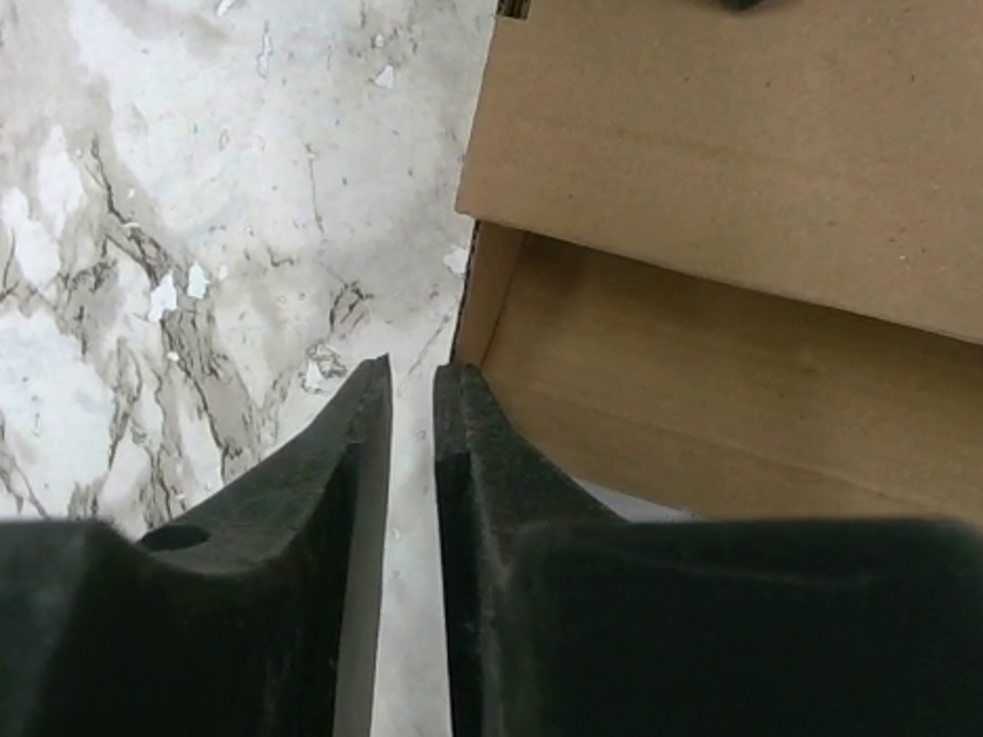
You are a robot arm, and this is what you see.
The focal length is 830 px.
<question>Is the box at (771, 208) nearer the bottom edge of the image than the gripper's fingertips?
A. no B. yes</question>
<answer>A</answer>
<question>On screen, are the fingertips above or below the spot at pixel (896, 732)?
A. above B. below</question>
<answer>A</answer>
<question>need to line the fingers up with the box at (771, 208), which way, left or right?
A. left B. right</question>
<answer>B</answer>
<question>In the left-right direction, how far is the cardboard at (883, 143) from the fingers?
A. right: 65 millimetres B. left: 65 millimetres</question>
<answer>A</answer>
